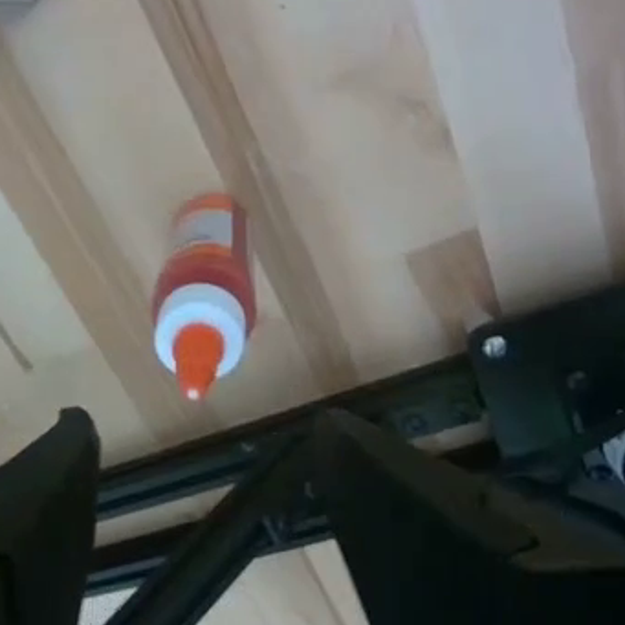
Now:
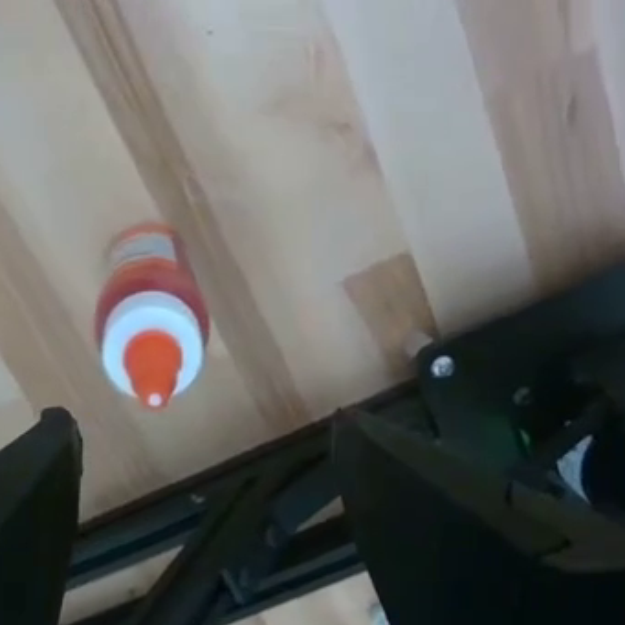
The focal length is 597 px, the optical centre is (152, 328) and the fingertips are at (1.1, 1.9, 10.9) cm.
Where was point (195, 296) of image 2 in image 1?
[244, 284]
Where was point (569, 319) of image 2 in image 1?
out of view
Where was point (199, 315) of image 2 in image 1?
[245, 307]
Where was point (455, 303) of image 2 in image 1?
[520, 282]
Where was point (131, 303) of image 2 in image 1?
[182, 294]
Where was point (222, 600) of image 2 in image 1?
[260, 541]
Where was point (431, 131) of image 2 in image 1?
[513, 108]
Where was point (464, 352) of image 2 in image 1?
[520, 334]
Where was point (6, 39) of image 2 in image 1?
[82, 15]
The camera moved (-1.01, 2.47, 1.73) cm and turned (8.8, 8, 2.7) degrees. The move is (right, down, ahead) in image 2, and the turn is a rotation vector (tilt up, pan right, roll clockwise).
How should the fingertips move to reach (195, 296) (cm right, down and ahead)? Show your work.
In image 1: (244, 284)
Lens distortion: small
With the camera's turn undone = (244, 284) rotated by (-8.8, -8, -2.7) degrees = (160, 374)
Parallax in y = 374 − 296 = 78 px
Pixels from centre = 374 − 328 = 46 px
Depth = (focal length × move down − pixels from centre × move ahead) / parallax = (597 × 2.47 − 46 × 1.73) / 78 = (1474.59 − 79.58) / 78 = 1395.01 / 78 = 17.9 cm
Right of the camera = (x − centre x) × depth / focal length = (195 − 152) × 17.9 / 597 = 1.3 cm
Down from the camera = (y − centre y) × depth / focal length = (296 − 328) × 17.9 / 597 = -1.0 cm
From the fingertips = (right, down, depth) − fingertips = (1.3, -1.0, 17.9) − (1.1, 1.9, 10.9) = (0.2, -2.9, 7.0) cm
Would the fingertips close on that exact spot? no
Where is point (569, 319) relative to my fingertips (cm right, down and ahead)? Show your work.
In image 1: out of view, so can't triangulate
Estimated depth ≈ 23.6 cm
Right of the camera ≈ 16.7 cm
Down from the camera ≈ -0.4 cm
From the fingertips = (right, down, depth) − fingertips = (16.7, -0.4, 23.6) − (1.1, 1.9, 10.9) = (15.6, -2.3, 12.7) cm
Would the fingertips close on that exact spot? no
